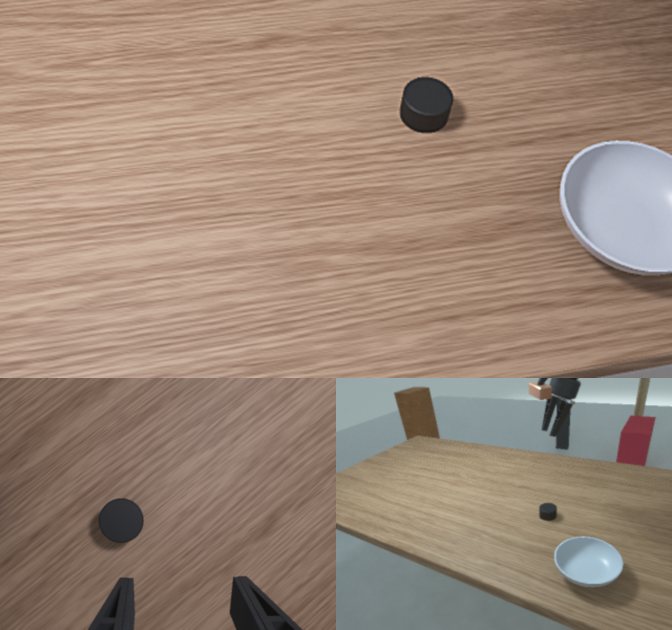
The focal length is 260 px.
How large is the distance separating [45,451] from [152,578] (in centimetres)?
19.0

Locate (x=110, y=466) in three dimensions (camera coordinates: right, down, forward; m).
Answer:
(-0.067, -0.043, 0.299)

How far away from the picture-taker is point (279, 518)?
32.6 cm

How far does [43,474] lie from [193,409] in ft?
0.62

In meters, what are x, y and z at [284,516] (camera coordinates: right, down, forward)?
(0.140, 0.016, 0.327)

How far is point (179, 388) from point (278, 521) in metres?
0.20

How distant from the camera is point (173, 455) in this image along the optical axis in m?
0.31

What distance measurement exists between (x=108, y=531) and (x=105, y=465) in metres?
0.08

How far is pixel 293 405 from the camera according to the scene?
0.33 metres

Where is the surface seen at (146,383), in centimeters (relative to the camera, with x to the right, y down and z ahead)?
(-2.5, -14.1, 30.6)

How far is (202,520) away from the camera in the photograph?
0.31m

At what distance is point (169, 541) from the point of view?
308 millimetres

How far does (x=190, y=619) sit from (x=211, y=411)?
24.8 centimetres

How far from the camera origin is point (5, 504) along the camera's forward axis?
28.3 cm

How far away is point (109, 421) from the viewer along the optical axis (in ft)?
0.98

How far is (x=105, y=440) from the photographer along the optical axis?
11.75 inches

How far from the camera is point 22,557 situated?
0.935 feet
